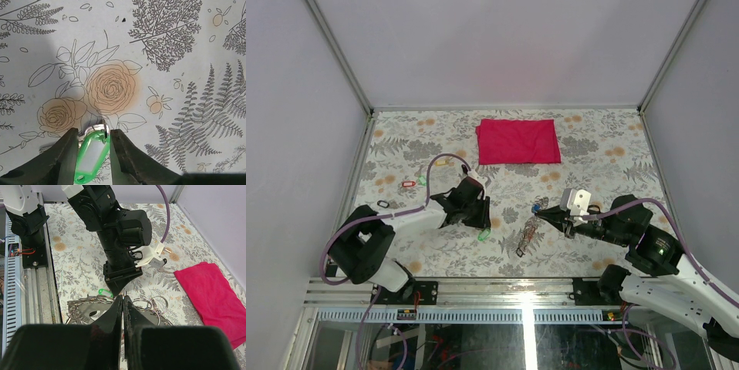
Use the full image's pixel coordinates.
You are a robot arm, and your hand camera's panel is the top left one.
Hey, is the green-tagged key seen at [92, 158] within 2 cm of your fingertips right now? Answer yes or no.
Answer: no
